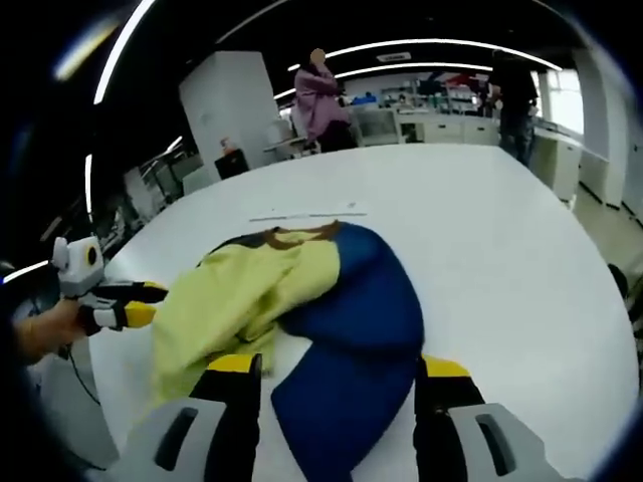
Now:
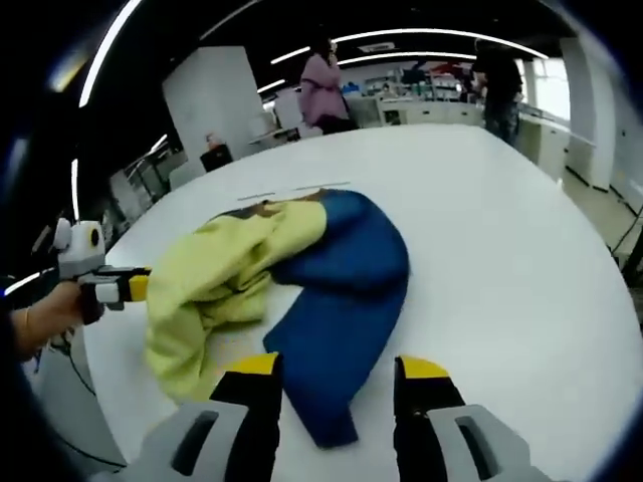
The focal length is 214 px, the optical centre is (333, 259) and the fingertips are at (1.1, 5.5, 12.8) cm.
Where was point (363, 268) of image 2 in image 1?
[376, 328]
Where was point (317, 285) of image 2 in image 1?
[328, 342]
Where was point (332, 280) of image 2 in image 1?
[343, 339]
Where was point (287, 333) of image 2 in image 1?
[295, 391]
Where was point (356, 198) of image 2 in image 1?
[370, 239]
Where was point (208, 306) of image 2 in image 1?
[215, 354]
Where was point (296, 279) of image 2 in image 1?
[306, 332]
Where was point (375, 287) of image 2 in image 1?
[387, 351]
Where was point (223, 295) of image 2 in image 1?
[230, 345]
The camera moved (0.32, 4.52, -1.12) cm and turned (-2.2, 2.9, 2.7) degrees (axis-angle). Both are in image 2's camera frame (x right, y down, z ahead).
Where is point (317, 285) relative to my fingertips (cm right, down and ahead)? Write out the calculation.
Same point in image 1: (328, 342)
Lens distortion: too large to triangulate
Depth ~ 19.3 cm
Right of the camera = (x - centre x) * depth / focal length = (317 - 333) * 19.3 / 214 = -1.4 cm
Down from the camera = (y - centre y) * depth / focal length = (285 - 259) * 19.3 / 214 = 2.3 cm
From the fingertips = (right, down, depth) - fingertips = (-1.4, 2.3, 19.3) - (1.1, 5.5, 12.8) = (-2.5, -3.2, 6.5) cm
Would closing now pinch that exact spot? no
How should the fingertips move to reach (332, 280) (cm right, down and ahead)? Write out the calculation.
Same point in image 1: (343, 339)
Lens distortion: too large to triangulate
Depth ~ 18.5 cm
Right of the camera = (x - centre x) * depth / focal length = (332 - 333) * 18.5 / 214 = -0.1 cm
Down from the camera = (y - centre y) * depth / focal length = (280 - 259) * 18.5 / 214 = 1.8 cm
From the fingertips = (right, down, depth) - fingertips = (-0.1, 1.8, 18.5) - (1.1, 5.5, 12.8) = (-1.2, -3.7, 5.7) cm
Would closing now pinch that exact spot? no
